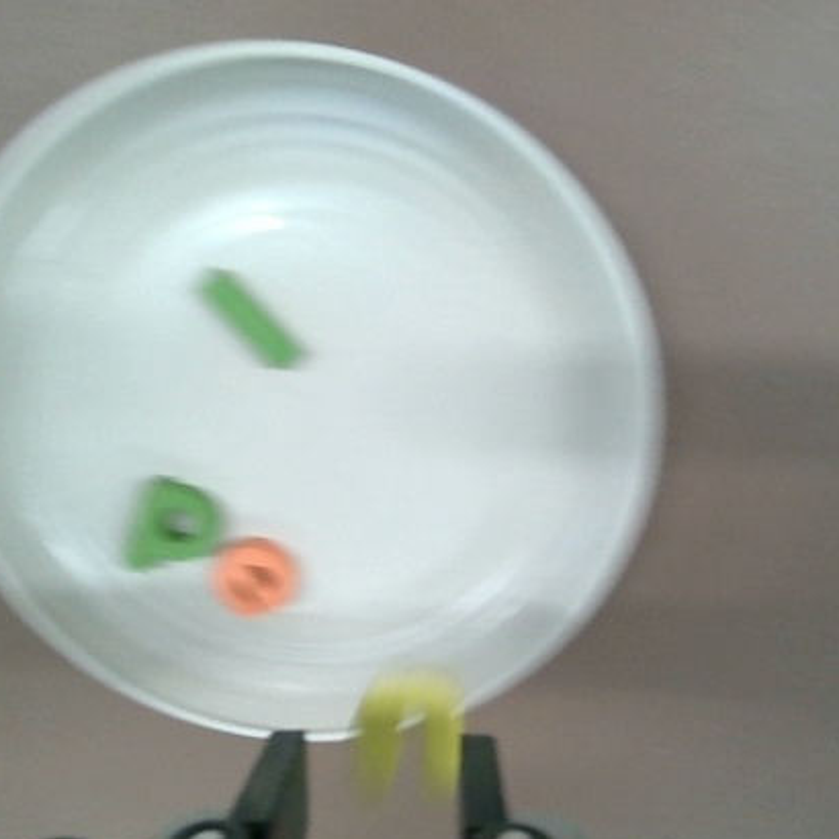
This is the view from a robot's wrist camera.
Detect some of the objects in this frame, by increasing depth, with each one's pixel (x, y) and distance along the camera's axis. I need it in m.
- green stick: [228, 295], 0.225 m
- green letter piece: [174, 520], 0.251 m
- orange round piece: [250, 576], 0.255 m

